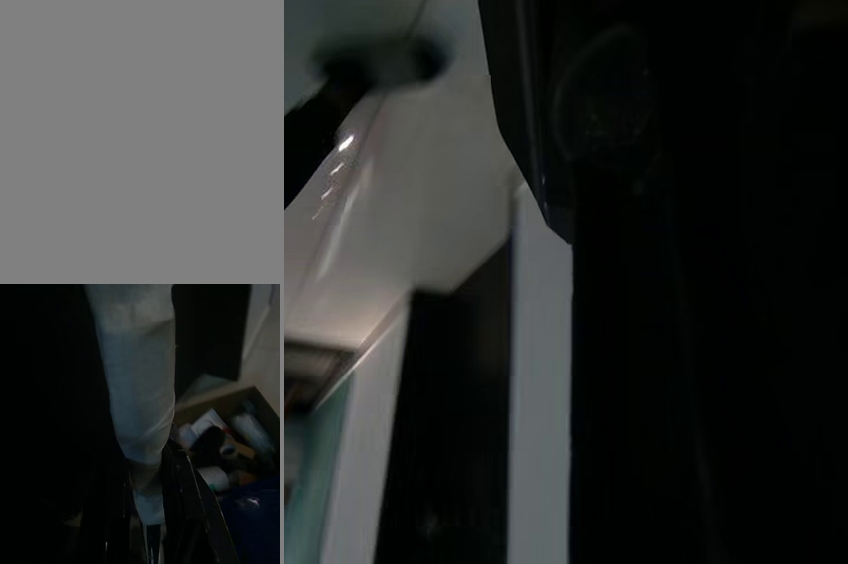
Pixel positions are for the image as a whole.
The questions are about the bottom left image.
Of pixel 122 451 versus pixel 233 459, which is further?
pixel 233 459

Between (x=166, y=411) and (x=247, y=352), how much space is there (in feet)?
3.34

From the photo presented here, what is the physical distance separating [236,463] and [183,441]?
6.57 inches

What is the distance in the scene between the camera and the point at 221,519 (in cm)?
6.7

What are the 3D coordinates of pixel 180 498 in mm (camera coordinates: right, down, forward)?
(12, 22, 69)

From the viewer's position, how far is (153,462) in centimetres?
8.2

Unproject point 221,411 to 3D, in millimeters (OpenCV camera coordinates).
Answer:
(269, -43, 781)

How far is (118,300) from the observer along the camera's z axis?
3.04 inches

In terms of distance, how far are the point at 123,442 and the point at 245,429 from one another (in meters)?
0.72

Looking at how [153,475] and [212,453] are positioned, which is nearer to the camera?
[153,475]

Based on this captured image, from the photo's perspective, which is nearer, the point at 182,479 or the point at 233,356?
the point at 182,479

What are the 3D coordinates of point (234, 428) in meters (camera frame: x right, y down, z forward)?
(0.298, 0.016, 0.745)

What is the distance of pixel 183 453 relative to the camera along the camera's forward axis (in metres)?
0.08

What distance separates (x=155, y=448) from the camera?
7.8 centimetres

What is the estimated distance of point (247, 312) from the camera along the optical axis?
724 millimetres

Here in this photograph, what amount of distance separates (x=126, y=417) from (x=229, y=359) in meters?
0.92

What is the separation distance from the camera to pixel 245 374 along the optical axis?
96.2cm

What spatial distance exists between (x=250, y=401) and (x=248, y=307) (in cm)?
28.3

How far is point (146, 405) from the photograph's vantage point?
6.7cm

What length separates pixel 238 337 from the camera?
0.80 m
